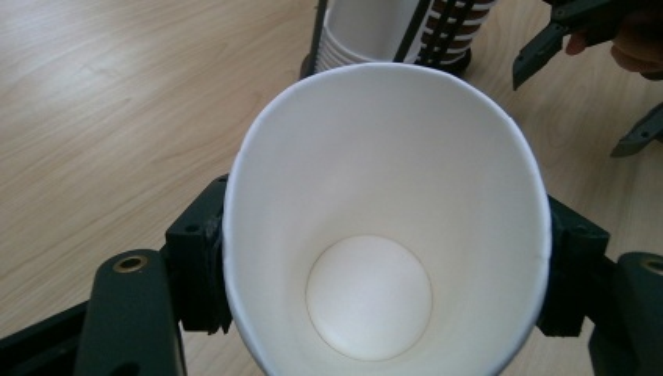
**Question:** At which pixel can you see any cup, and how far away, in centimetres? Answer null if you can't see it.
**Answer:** (387, 227), 13 centimeters

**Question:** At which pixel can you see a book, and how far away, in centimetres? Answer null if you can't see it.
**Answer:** null

